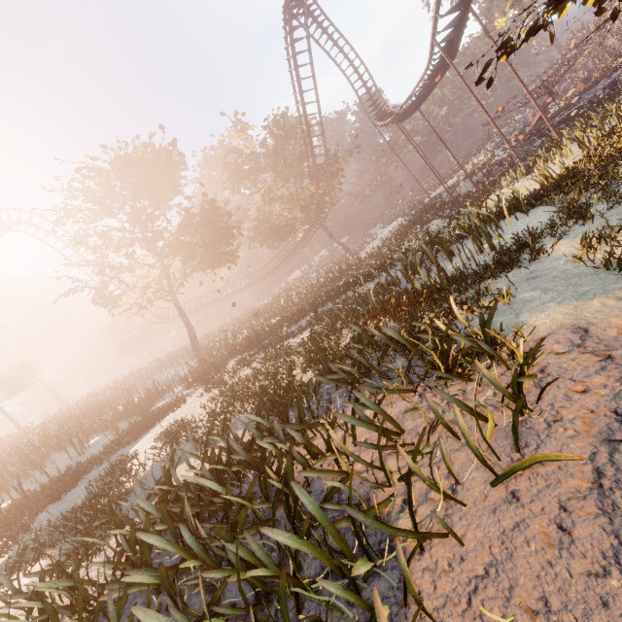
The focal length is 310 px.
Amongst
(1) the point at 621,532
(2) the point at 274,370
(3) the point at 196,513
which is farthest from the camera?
(2) the point at 274,370

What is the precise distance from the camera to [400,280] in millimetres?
12188

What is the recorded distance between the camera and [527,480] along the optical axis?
7.66ft

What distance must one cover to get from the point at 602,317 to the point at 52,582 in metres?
7.53

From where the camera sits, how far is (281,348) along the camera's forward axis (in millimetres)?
11922

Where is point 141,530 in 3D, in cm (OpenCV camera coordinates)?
(-228, 294, 418)

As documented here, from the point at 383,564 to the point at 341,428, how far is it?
214cm

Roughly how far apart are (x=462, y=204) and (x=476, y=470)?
29321mm

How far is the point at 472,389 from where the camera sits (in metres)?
3.71

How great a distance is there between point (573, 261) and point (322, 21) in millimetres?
39062

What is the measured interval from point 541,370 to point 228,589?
12.9 ft

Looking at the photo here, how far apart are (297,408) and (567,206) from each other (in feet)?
27.0

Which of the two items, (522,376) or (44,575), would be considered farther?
(44,575)

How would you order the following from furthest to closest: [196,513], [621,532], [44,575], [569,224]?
[569,224]
[44,575]
[196,513]
[621,532]

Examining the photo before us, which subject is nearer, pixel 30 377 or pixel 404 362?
pixel 404 362

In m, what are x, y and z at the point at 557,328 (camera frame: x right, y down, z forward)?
(3.16, 0.23, 3.99)

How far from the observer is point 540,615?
5.32ft

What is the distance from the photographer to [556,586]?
1.70 meters

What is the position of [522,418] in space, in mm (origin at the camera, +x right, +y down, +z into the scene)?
(1878, 954, 2764)

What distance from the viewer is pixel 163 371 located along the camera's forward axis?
93.5 feet

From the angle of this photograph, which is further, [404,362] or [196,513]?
[404,362]

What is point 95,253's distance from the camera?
1616 cm

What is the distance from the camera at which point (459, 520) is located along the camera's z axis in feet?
7.64
